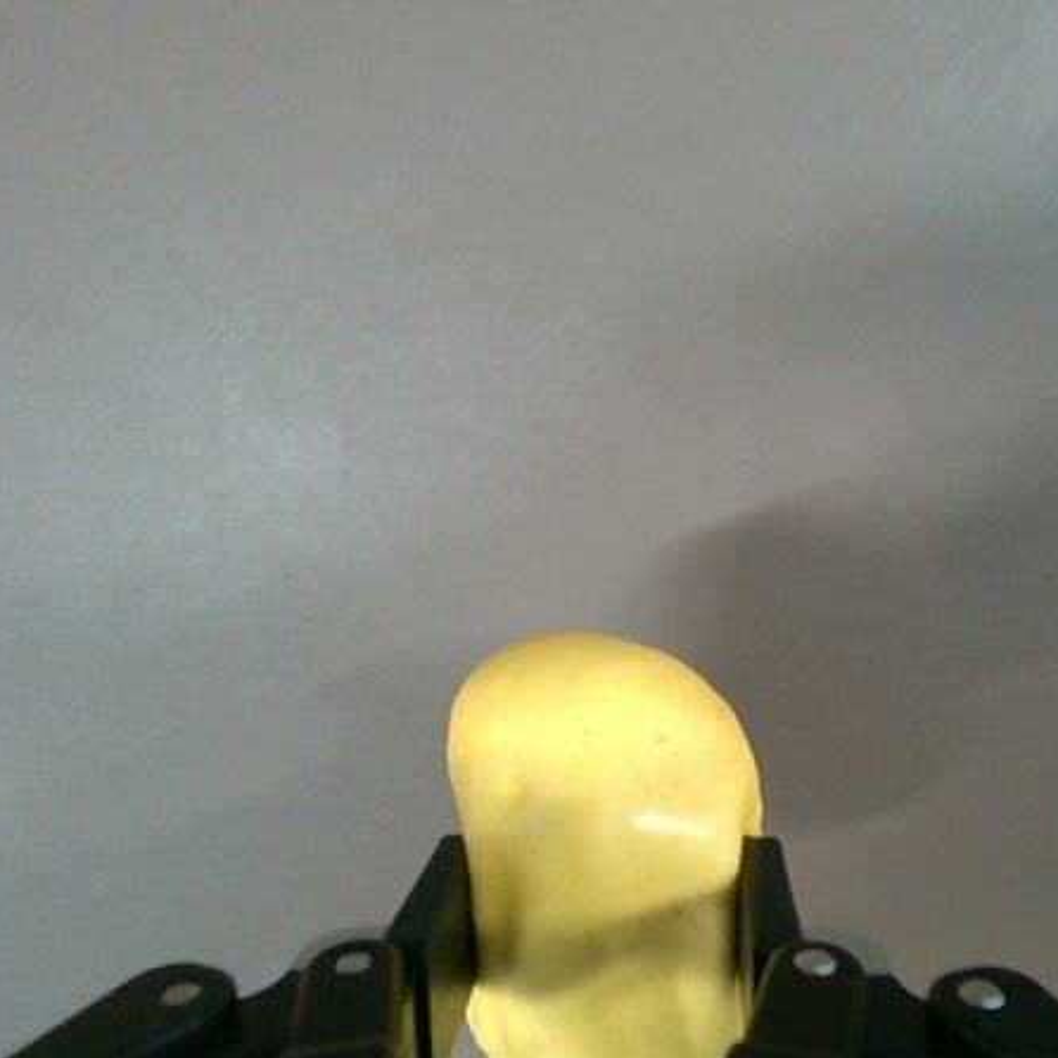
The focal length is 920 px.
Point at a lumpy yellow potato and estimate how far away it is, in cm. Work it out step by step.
Location: (603, 776)
Edge pixels: (470, 880), (736, 880)
Size in the image = 736 - 470 = 266 px
Actual size: about 4.3 cm
Depth = focal length * actual size / size in the image = 920 * 4.3 / 266 = 14.9 cm
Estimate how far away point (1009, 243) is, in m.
0.228
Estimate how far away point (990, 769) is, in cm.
26.3
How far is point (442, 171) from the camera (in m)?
0.228
